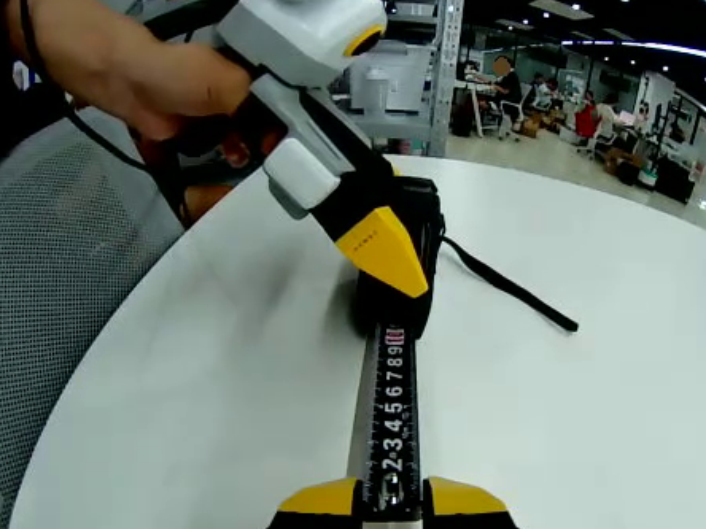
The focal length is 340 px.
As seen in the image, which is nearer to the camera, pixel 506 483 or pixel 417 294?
pixel 506 483

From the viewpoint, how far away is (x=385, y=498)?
0.098 m

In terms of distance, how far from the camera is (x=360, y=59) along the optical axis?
3.220 ft

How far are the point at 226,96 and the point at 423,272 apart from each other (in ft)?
0.467

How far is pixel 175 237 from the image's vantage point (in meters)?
0.343

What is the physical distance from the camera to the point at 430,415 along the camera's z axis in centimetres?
16.2

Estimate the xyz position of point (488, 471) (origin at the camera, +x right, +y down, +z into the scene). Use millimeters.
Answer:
(66, 101, 132)

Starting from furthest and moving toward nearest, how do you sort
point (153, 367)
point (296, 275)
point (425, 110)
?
point (425, 110) → point (296, 275) → point (153, 367)

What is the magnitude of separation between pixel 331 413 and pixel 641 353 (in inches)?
9.45

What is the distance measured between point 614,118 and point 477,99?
2.282 meters

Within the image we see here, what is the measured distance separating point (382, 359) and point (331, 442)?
5.0cm

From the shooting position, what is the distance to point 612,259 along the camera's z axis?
29.4 cm

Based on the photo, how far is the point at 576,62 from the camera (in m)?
3.929

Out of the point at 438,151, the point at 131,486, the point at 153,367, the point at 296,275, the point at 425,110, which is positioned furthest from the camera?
the point at 425,110

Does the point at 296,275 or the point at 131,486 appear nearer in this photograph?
the point at 131,486

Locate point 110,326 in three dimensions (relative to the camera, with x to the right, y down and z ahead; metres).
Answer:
(-0.208, 0.041, 0.227)

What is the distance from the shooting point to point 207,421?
16.1cm

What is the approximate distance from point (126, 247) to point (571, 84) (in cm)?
617.0

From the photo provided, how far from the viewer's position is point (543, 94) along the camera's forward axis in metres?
4.252

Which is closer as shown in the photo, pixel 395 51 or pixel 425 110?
pixel 395 51

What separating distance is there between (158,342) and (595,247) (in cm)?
44.1

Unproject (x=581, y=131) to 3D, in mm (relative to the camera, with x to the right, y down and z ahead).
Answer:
(3334, -2228, 3986)

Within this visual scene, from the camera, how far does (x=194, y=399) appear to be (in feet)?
0.568
